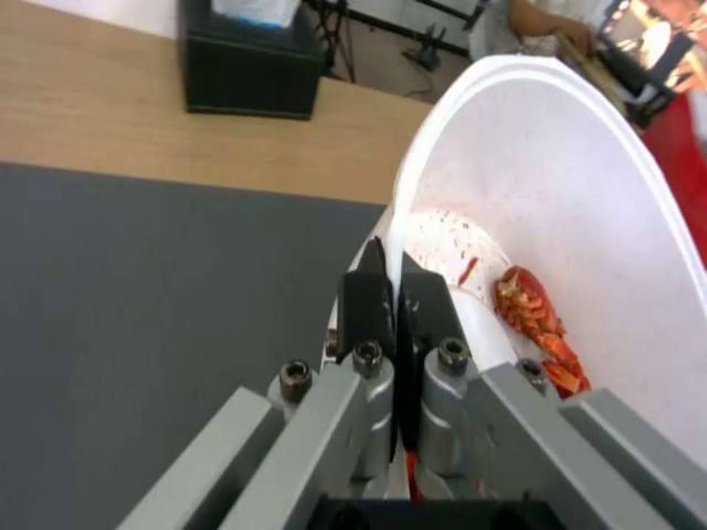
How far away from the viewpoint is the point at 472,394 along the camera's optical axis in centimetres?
8.5

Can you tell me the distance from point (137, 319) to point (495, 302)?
1.091ft

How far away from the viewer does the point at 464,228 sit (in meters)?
0.230

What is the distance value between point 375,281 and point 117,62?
1.974ft

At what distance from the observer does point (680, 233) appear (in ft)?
0.654

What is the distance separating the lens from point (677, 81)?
1249 millimetres

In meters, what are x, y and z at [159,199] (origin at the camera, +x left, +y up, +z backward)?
(0.235, 0.062, -0.433)

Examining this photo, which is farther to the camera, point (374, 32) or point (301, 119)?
point (374, 32)

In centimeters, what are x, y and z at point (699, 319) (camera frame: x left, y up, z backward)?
(-18.8, -2.1, -19.0)

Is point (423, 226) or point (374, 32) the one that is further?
point (374, 32)

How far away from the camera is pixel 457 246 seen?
0.227 metres

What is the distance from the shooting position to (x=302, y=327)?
41.5 cm

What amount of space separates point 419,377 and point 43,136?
0.533 m

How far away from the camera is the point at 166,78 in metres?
0.554

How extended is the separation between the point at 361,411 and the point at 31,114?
0.560 meters

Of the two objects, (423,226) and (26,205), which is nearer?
(423,226)

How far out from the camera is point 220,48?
0.478 meters

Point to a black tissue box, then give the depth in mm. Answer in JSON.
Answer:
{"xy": [247, 63], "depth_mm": 503}
